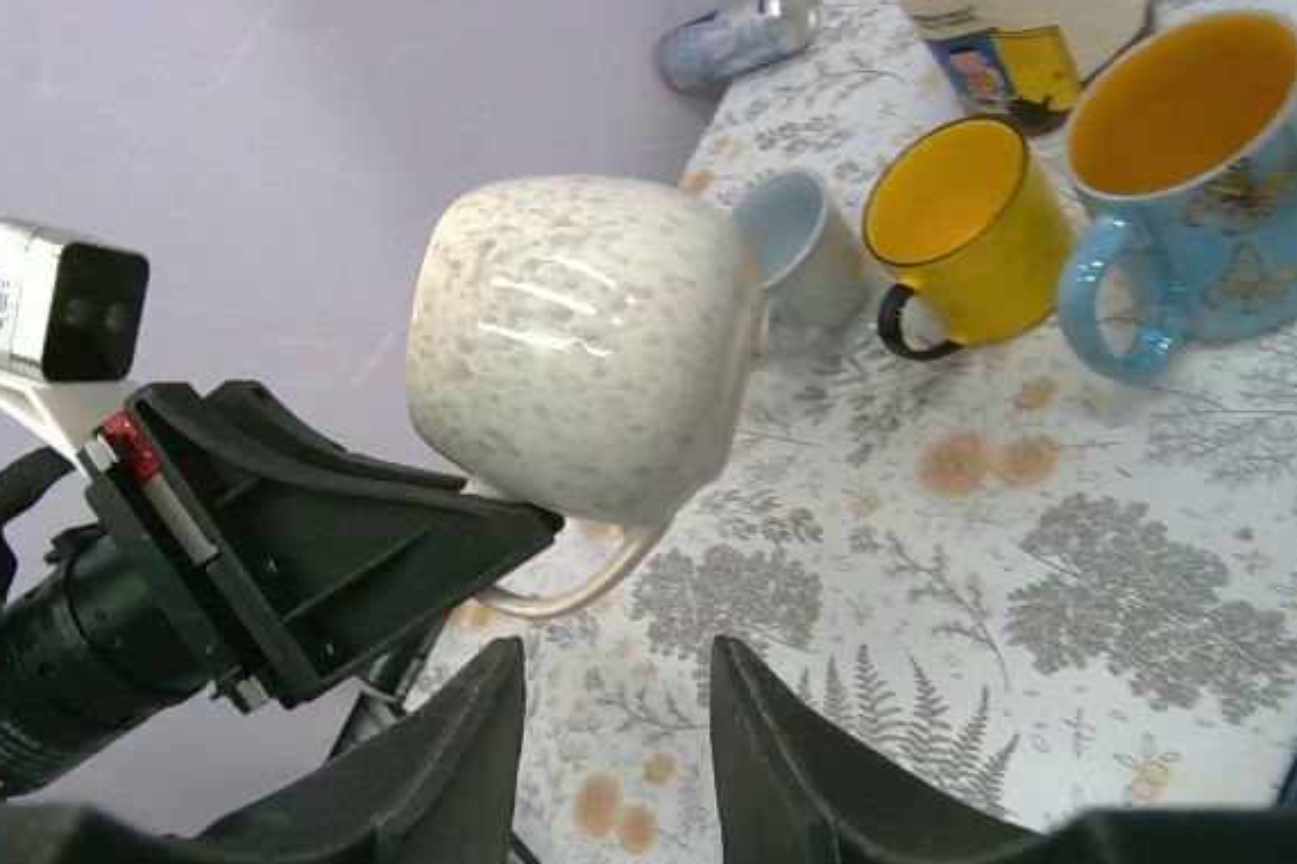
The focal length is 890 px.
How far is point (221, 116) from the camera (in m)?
0.611
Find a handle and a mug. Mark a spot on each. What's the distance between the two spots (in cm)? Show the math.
Handle: at (1109, 239), depth ≈ 35.4 cm
Mug: at (590, 307), depth ≈ 21.3 cm
Gap in the image plane ≈ 21.3 cm
Depth gap = 35.4 - 21.3 = 14.1 cm
Distance = √(gap in the image plane² + depth gap²) = √(21.3² + 14.1²) = 25.5 cm
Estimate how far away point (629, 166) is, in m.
0.802
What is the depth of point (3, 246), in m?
0.242
